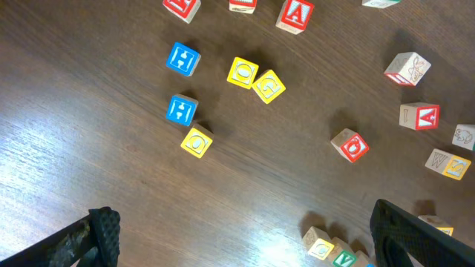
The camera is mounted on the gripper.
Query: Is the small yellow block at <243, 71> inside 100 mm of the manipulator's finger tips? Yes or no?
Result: no
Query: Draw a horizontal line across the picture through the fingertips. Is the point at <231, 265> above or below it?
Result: below
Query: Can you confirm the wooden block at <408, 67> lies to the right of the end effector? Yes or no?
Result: yes
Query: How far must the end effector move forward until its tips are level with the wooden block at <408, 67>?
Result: 229 mm
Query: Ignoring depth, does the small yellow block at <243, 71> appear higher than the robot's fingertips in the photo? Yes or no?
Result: yes
